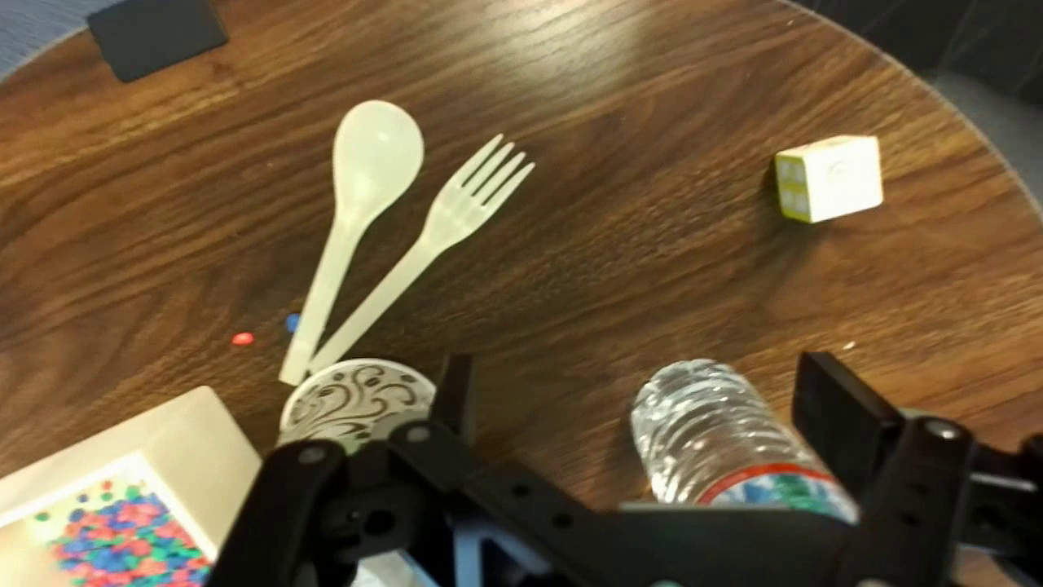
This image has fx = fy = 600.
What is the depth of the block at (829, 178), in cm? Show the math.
Actual size ≈ 3.3 cm
Edges: (820, 141), (839, 215)
Size in pixels = √((839 - 820)² + (215 - 141)²) = 76 px
Depth = focal length × actual size / size in pixels = 600 × 3.3 / 76 = 26.1 cm
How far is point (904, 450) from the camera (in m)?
0.11
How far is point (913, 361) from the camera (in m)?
0.32
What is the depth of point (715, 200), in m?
0.28
